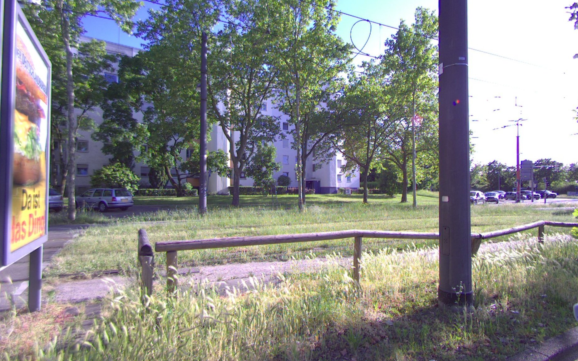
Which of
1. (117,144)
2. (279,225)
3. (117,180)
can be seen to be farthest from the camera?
(117,180)

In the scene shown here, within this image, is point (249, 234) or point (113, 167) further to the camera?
point (113, 167)

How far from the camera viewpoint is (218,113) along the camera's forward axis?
880 inches

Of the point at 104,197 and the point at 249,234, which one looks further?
the point at 104,197

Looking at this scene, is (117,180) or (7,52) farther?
(117,180)

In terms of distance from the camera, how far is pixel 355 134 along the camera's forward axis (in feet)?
126

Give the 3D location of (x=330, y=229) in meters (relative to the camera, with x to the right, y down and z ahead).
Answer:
(1.30, 1.47, 9.63)

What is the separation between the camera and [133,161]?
39.7m

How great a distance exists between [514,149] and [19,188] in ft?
196

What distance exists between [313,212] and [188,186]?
95.0ft

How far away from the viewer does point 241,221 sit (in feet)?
38.1

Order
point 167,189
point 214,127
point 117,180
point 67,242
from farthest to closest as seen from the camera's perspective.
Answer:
point 214,127 > point 167,189 > point 117,180 > point 67,242

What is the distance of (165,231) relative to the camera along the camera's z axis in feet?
30.4

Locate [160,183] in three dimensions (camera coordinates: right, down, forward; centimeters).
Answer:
(-1587, 39, 3806)

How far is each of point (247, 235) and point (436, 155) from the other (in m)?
6.35

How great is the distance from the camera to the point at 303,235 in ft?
27.9

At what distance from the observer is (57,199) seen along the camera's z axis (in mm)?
13838

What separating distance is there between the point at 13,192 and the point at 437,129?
4.11 m

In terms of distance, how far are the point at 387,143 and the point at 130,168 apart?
3179 cm

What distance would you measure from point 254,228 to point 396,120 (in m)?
32.6

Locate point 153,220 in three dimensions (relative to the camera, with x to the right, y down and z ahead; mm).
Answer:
(-4664, 1316, 10590)

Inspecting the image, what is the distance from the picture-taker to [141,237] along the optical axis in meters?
7.71

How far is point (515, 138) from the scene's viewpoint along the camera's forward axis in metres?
48.6
